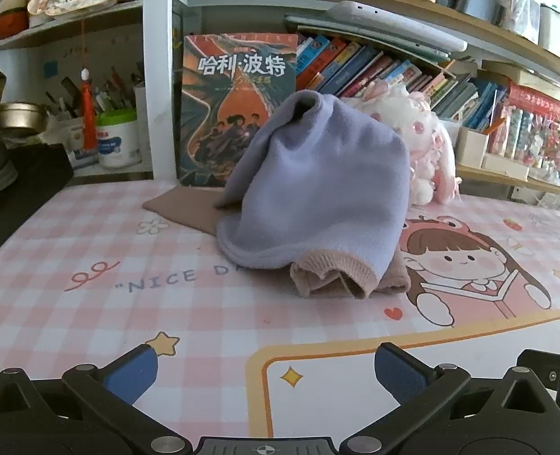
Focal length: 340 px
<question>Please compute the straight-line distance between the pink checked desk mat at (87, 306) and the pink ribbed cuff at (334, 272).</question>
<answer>approximately 20.9 centimeters</answer>
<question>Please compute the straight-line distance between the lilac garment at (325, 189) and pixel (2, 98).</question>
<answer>approximately 70.8 centimeters</answer>
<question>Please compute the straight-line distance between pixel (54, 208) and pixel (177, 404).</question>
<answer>approximately 38.4 centimeters</answer>
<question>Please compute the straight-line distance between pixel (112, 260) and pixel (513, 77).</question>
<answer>approximately 79.4 centimeters</answer>
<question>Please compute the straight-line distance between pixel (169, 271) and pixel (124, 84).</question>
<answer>approximately 54.2 centimeters</answer>
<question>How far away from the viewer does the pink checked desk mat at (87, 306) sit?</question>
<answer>approximately 24.9 centimeters</answer>
